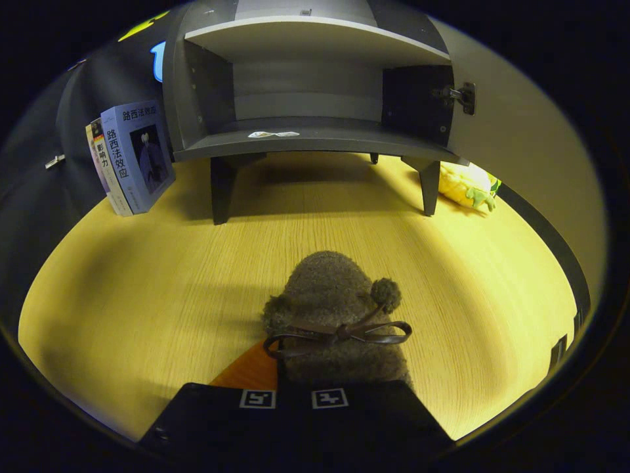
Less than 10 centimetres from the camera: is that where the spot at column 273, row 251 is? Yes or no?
no

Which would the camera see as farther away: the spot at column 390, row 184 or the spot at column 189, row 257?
spot at column 390, row 184

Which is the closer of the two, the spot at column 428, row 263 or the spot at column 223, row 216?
spot at column 428, row 263

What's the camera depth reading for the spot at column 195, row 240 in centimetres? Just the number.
24.2

